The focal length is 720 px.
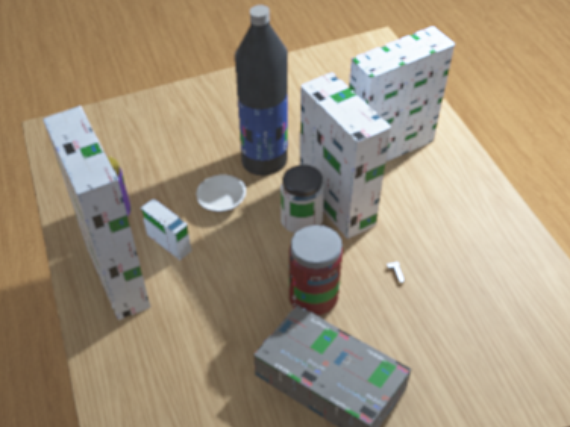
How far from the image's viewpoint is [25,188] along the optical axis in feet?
7.324

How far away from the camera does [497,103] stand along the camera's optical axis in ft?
8.045

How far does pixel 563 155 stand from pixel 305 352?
4.940 ft

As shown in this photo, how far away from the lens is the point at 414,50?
127.4cm

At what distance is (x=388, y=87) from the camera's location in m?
1.268

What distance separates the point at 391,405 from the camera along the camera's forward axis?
3.376ft

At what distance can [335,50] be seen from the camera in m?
1.636

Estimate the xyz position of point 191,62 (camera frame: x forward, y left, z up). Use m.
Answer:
(2.649, 0.338, 0.532)

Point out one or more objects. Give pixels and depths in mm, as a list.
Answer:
- box (167, 229): 1203 mm
- bowl (220, 193): 1346 mm
- jar (314, 270): 1075 mm

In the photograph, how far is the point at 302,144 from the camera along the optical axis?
128.7cm

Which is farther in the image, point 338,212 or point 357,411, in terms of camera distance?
point 338,212

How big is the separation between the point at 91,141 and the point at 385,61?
0.515 metres

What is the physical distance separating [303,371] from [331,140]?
0.377 meters

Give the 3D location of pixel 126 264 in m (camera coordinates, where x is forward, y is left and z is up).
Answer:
(1.076, 0.239, -0.076)

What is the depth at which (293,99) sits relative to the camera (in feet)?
5.020

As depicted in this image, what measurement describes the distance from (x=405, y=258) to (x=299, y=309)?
239mm
